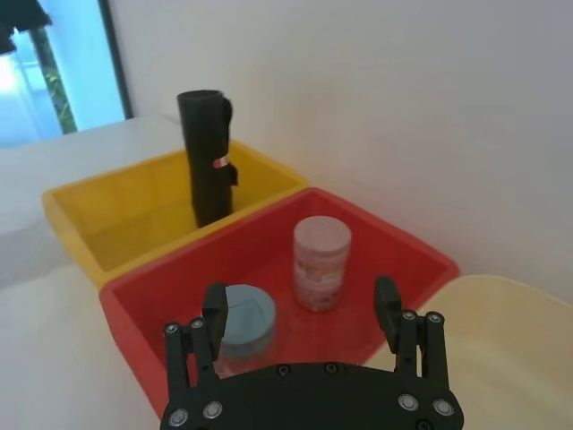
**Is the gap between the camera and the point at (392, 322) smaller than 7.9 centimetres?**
No.

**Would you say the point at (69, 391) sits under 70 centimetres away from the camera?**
Yes.

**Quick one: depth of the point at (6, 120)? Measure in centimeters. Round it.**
About 170 centimetres.

